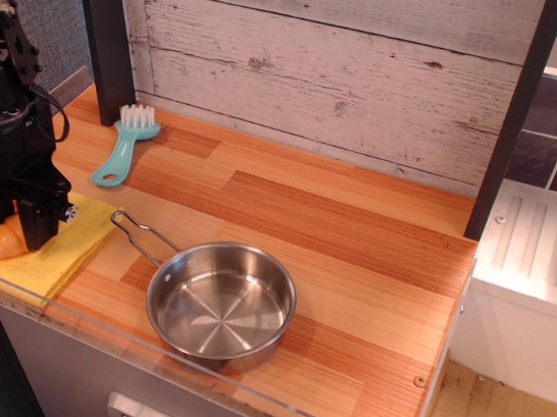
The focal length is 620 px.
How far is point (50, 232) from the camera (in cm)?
46.2
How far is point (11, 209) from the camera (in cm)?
48.0
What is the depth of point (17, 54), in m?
0.37
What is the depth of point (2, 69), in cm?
36.9
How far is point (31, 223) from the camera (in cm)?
43.1
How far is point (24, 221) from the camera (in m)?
0.43
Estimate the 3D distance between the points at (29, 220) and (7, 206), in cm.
5.5
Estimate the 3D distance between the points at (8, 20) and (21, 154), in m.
0.10
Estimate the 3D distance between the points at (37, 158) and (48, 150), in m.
0.01
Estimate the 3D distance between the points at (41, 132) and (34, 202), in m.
0.05
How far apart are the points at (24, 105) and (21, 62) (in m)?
0.03
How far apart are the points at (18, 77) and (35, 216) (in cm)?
9.6
